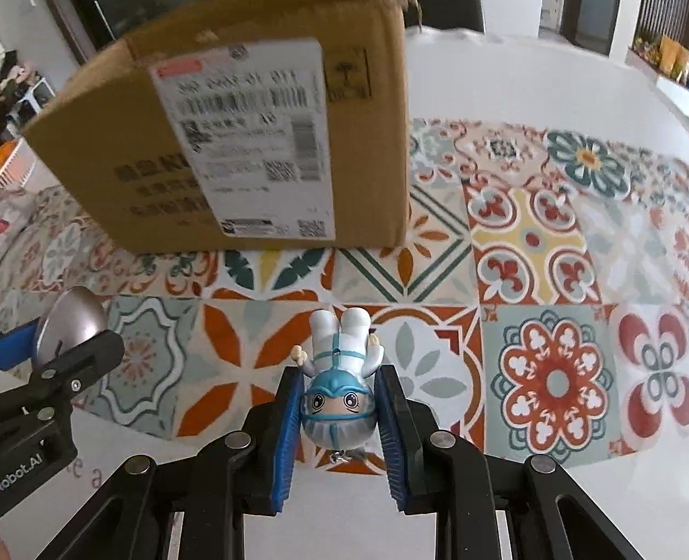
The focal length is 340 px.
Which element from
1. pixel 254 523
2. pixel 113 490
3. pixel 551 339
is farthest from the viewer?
pixel 551 339

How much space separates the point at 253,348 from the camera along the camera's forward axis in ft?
0.656

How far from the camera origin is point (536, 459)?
63mm

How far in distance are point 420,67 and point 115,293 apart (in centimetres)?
41.8

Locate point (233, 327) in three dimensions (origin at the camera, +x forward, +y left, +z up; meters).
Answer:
(0.209, 0.071, -0.031)

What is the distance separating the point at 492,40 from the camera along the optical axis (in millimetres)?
402

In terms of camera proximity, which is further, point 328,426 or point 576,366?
point 576,366

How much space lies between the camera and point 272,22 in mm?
93

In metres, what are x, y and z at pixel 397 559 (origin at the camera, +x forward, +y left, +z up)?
(0.128, -0.028, -0.143)

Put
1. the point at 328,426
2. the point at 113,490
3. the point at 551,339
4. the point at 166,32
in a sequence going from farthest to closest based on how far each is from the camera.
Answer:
the point at 166,32, the point at 551,339, the point at 328,426, the point at 113,490

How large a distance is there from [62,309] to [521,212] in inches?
11.62

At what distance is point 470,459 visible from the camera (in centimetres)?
6.6

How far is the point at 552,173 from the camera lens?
0.787ft

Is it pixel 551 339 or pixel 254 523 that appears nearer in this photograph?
pixel 254 523

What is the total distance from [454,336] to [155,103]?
7.84 inches

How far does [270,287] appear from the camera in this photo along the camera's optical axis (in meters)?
0.221

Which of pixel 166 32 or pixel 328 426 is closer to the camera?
pixel 328 426

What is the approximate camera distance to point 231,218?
0.199 metres

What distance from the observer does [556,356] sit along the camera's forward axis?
169mm

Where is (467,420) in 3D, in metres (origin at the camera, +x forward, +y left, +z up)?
(0.161, -0.066, -0.074)

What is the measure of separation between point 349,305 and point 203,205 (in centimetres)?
10.9

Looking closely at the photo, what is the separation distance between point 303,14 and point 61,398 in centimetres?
16.6

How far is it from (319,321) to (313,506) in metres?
0.107
